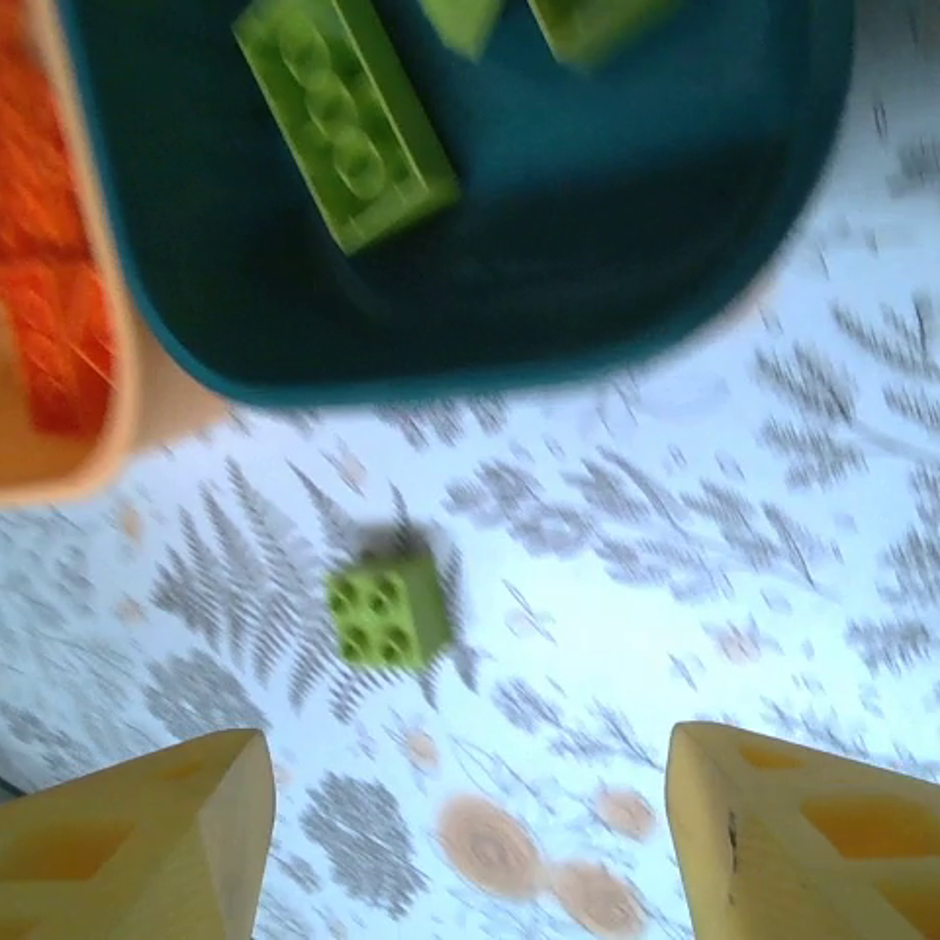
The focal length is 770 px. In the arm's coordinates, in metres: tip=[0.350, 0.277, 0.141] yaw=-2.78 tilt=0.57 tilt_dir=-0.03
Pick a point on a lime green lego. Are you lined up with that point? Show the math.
Lime green lego: pixel (351, 118)
Where the gripper would land: (710, 510)
Error right in the picture: about -0.088 m
Error up in the picture: about 0.100 m
Picture right, in the arm's axes = (cos(yaw), sin(yaw)) = (cos(-2.78), sin(-2.78)) = (-0.935, -0.354)
Picture up, in the arm's axes = (-sin(yaw), cos(yaw)) = (0.354, -0.935)
Move = error right * picture right + error up * picture up = -0.088 * (-0.935, -0.354) + 0.100 * (0.354, -0.935) = (0.118, -0.062) m
Target = tip + move = (0.350, 0.277) + (0.118, -0.062) = (0.468, 0.215) m
Length of the move = sqrt(0.118^2 + (-0.062)^2) = 0.133 m
Lined up (within 0.02 m)? 0.133 >= 0.02, so no
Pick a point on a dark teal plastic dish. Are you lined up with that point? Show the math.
Dark teal plastic dish: pixel (635, 187)
Where the gripper would land: (710, 510)
Error right in the picture: about -0.020 m
Error up in the picture: about 0.079 m
Picture right, in the arm's axes = (cos(yaw), sin(yaw)) = (cos(-2.78), sin(-2.78)) = (-0.935, -0.354)
Picture up, in the arm's axes = (-sin(yaw), cos(yaw)) = (0.354, -0.935)
Move = error right * picture right + error up * picture up = -0.020 * (-0.935, -0.354) + 0.079 * (0.354, -0.935) = (0.047, -0.067) m
Target = tip + move = (0.350, 0.277) + (0.047, -0.067) = (0.397, 0.210) m
Length of the move = sqrt(0.047^2 + (-0.067)^2) = 0.082 m
Lined up (within 0.02 m)? 0.082 >= 0.02, so no
